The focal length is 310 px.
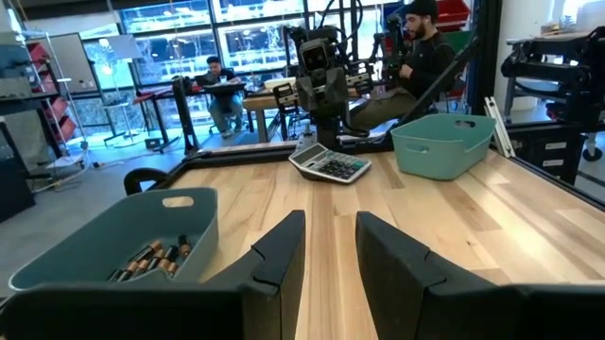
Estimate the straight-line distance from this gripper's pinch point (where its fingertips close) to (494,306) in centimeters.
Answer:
7.1

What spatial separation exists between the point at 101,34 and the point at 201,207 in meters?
3.868

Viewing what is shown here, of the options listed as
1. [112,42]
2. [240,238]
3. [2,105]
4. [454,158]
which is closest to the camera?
[240,238]

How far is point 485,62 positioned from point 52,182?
3683 millimetres

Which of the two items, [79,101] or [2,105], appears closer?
[2,105]

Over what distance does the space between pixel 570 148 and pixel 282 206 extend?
732mm

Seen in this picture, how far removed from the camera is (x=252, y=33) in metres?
3.369

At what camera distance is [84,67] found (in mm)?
3228

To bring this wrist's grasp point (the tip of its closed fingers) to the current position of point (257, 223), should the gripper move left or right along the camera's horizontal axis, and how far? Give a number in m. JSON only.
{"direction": "left", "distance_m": 0.080}

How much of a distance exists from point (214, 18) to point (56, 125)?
6.578ft

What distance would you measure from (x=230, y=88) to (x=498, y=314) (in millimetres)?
3261

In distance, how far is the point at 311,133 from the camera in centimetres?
71.2

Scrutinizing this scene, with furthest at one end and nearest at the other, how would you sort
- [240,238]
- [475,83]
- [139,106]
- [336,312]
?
[139,106] → [475,83] → [240,238] → [336,312]

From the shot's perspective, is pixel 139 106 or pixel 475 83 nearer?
pixel 475 83

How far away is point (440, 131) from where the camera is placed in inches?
27.50

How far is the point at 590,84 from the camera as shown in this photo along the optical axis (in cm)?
66.6

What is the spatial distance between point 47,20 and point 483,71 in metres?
4.268

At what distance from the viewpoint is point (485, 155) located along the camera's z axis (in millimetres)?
607

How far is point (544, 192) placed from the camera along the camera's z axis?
17.30 inches

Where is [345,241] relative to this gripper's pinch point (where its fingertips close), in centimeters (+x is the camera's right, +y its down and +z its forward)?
(4.0, 6.5, 27.4)

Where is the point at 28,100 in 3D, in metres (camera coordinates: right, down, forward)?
(-2.677, -0.711, 2.934)

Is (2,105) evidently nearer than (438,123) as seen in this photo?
No

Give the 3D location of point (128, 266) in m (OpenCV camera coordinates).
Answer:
(-0.221, 0.116, 0.379)

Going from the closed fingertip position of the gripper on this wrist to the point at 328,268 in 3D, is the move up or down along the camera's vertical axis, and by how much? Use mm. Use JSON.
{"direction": "down", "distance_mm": 87}

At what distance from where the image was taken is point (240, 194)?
0.540m

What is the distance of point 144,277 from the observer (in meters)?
0.271

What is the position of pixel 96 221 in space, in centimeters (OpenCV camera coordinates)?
(-25.7, 5.9, 37.4)
